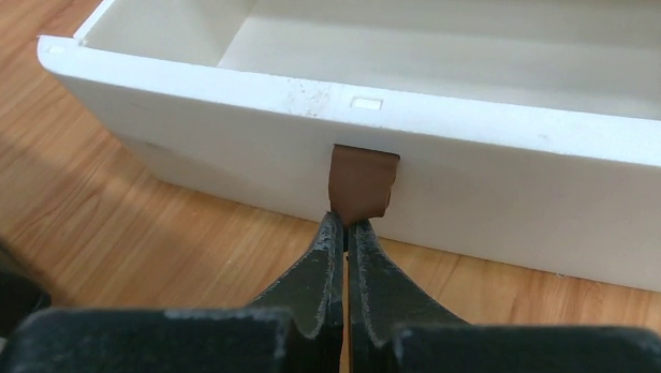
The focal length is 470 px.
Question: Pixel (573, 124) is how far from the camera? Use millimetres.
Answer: Looking through the camera, pixel (573, 124) is about 113 millimetres away.

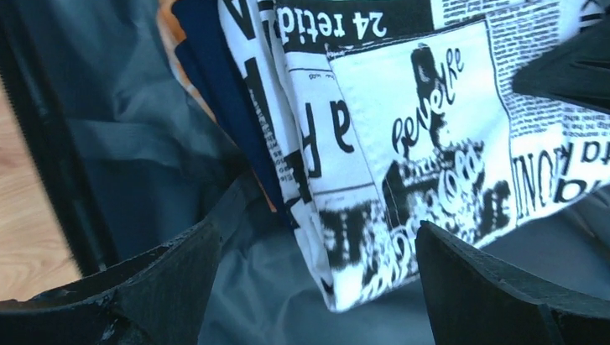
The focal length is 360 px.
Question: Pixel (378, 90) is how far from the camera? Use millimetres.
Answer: Looking through the camera, pixel (378, 90) is about 219 millimetres away.

